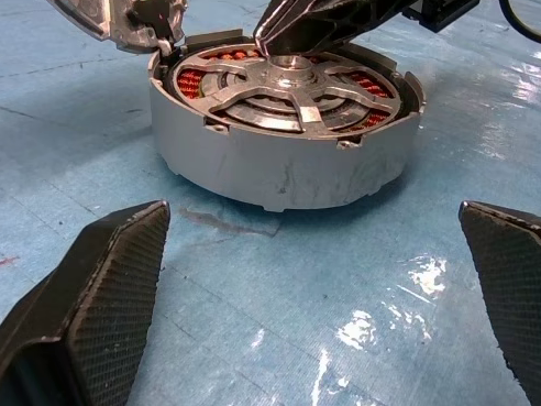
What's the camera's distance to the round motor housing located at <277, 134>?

11.2 centimeters

